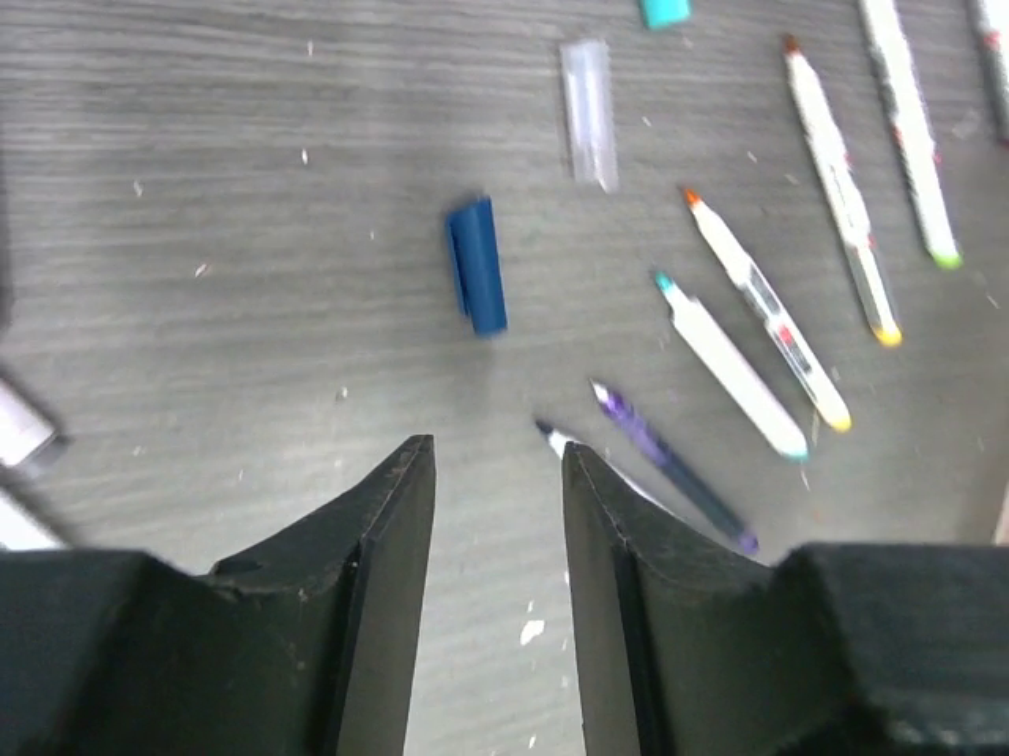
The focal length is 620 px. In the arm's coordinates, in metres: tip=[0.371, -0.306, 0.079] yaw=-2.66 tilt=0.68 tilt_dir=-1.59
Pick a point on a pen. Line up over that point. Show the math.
Pen: pixel (748, 279)
Going straight down, the gripper lands at: (430, 381)
Error right in the image ≈ 0.116 m
Error up in the image ≈ 0.031 m
Image right, in the arm's axes = (cos(yaw), sin(yaw)) = (cos(-2.66), sin(-2.66)) = (-0.886, -0.463)
Image up, in the arm's axes = (-sin(yaw), cos(yaw)) = (0.463, -0.886)
Move = error right × image right + error up × image up = 0.116 × (-0.886, -0.463) + 0.031 × (0.463, -0.886) = (-0.088, -0.081) m
New position = tip + move = (0.371, -0.306) + (-0.088, -0.081) = (0.283, -0.387) m
Length of the move = √((-0.088)² + (-0.081)²) = 0.120 m
Lined up to begin with (within 0.02 m)? 0.120 ≥ 0.02, so no
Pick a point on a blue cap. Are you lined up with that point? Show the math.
Blue cap: pixel (467, 224)
Going straight down, the gripper lands at: (430, 381)
Error right in the image ≈ 0.009 m
Error up in the image ≈ 0.050 m
Image right, in the arm's axes = (cos(yaw), sin(yaw)) = (cos(-2.66), sin(-2.66)) = (-0.886, -0.463)
Image up, in the arm's axes = (-sin(yaw), cos(yaw)) = (0.463, -0.886)
Move = error right × image right + error up × image up = 0.009 × (-0.886, -0.463) + 0.050 × (0.463, -0.886) = (0.015, -0.048) m
New position = tip + move = (0.371, -0.306) + (0.015, -0.048) = (0.386, -0.354) m
Length of the move = √(0.015² + (-0.048)²) = 0.050 m
Lined up (within 0.02 m)? 0.050 ≥ 0.02, so no
